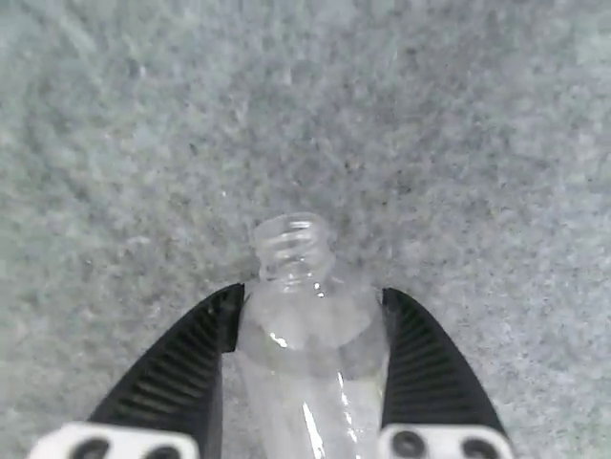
Estimate depth: the surface at [212, 364]. [centimetres] Format: JSON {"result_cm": 9.8}
Estimate depth: the surface at [203, 244]. [centimetres] Format: JSON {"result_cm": 13.5}
Estimate depth: the surface at [81, 198]. [centimetres] Format: JSON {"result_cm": 12.7}
Estimate depth: the surface at [350, 179]. [centimetres] Format: JSON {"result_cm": 13.5}
Estimate depth: the surface at [69, 17]. [centimetres] Format: JSON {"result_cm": 11.5}
Estimate depth: the surface at [41, 164]. [centimetres] Format: JSON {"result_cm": 12.4}
How far does the camera sit from the surface at [586, 237]? [centimetres] Format: JSON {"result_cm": 14.9}
Please compute the straight-line distance between the surface at [41, 164] and the surface at [69, 17]. [centimetres] Format: JSON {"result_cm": 4.1}
